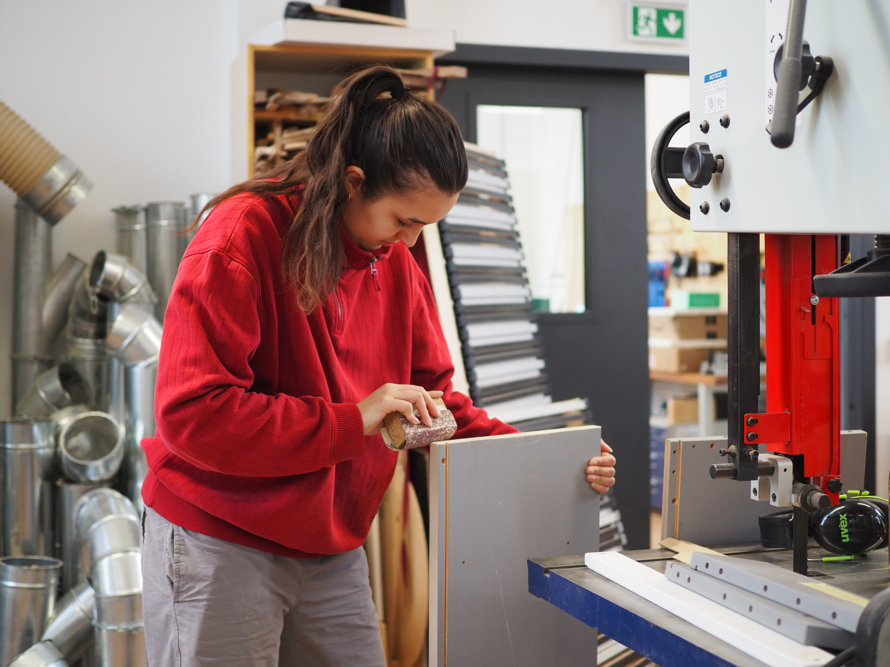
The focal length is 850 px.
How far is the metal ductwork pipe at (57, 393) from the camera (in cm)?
259.2
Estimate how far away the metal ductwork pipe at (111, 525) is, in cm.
226.2
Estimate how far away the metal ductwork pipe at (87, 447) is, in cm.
247.3
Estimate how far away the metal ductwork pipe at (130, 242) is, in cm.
272.5
